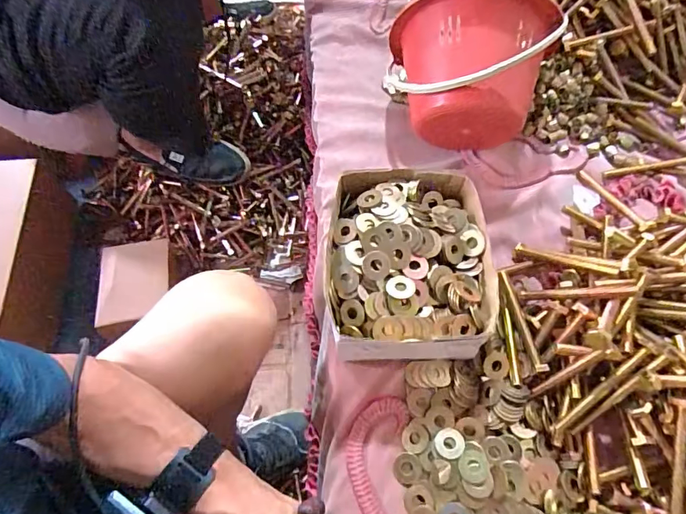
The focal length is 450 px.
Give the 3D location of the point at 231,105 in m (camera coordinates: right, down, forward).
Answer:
(-0.225, -0.305, 0.907)

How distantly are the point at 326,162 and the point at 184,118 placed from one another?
0.505m

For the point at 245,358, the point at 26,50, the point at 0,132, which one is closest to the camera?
the point at 245,358

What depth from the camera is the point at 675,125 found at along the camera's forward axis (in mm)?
562

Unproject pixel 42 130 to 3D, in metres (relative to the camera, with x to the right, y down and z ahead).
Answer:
(-0.562, -0.236, 0.842)

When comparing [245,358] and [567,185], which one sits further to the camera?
[567,185]

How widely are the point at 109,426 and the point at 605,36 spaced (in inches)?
25.97

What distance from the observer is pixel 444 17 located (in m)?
0.456

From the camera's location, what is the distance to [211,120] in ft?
3.024

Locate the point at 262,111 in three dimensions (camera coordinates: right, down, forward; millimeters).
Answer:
(-163, -297, 916)

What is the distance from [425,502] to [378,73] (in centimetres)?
48.4

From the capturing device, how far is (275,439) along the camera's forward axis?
2.515 ft

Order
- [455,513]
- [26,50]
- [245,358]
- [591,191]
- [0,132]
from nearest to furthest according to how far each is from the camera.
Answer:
1. [455,513]
2. [245,358]
3. [591,191]
4. [26,50]
5. [0,132]

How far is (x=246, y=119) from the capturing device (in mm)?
924

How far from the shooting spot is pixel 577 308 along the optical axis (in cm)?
39.0

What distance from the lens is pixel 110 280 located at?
865 millimetres

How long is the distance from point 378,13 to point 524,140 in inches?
10.62

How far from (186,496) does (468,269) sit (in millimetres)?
301

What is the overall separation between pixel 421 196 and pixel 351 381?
0.190 meters

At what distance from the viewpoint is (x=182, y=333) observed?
1.346 ft

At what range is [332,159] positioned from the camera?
1.766 ft

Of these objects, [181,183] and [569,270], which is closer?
[569,270]
